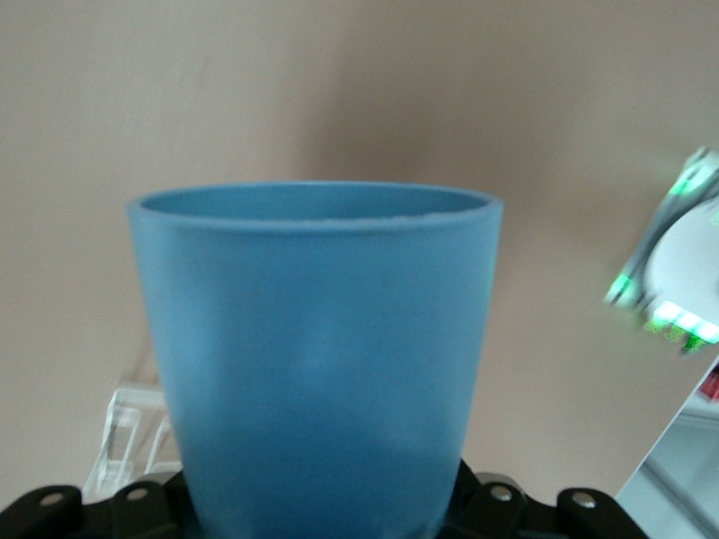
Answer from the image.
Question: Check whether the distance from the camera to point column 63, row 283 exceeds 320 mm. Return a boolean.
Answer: True

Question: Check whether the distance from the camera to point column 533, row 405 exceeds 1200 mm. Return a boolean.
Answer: False

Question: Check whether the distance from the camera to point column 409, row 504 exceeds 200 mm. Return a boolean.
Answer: False

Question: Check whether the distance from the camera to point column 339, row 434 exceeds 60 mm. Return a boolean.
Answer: True

